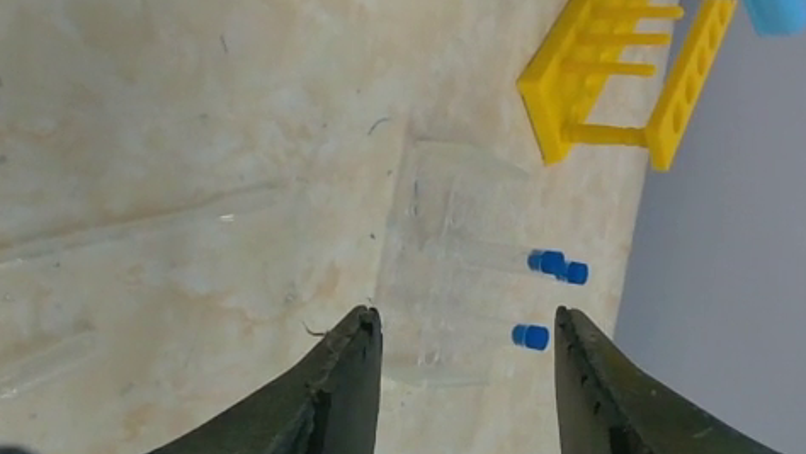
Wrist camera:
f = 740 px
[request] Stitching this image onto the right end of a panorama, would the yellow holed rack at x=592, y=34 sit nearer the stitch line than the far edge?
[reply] no
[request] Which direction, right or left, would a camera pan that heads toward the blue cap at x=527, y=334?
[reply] right
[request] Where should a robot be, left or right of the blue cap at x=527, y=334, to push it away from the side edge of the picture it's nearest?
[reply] right
